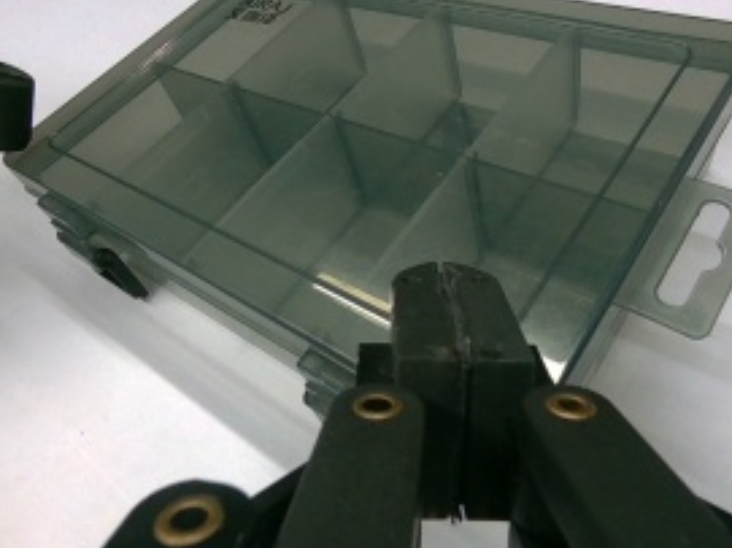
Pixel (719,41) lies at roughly 15.1 cm from the camera.
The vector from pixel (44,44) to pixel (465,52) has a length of 28.7 cm.
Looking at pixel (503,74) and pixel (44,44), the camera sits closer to pixel (503,74).
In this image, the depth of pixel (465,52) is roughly 21.2 cm.
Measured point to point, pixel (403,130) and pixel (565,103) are 5.6 cm apart.
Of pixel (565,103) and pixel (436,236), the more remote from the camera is pixel (565,103).
